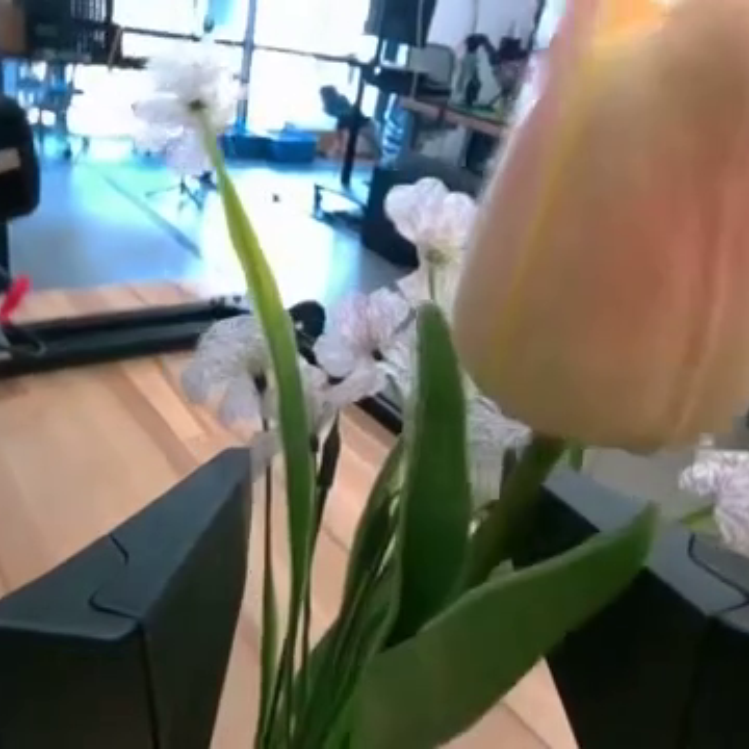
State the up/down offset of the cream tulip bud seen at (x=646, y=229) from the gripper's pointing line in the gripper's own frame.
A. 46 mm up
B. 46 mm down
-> A.
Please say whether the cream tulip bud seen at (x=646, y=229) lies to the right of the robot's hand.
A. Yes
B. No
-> A.
